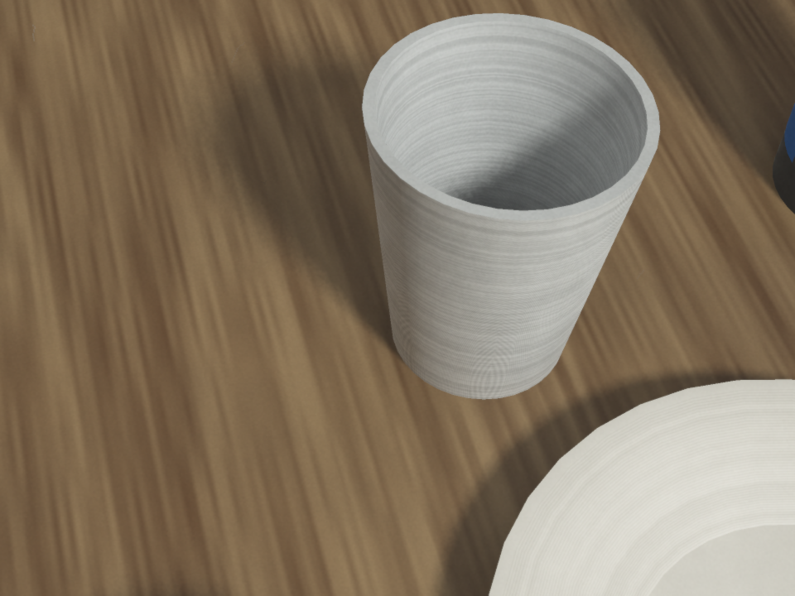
Relative to the camera, the cup seen at (502, 150) sits at a depth of 37.4 cm.
Measured from the camera, point (131, 348) is 38.2 cm away.
The camera sees point (694, 581) at a depth of 34.0 cm.
As the crow flies, point (611, 443) to the cup seen at (502, 150) is 8.6 cm.
Relative to the camera, point (299, 527) sits at a depth of 34.9 cm.
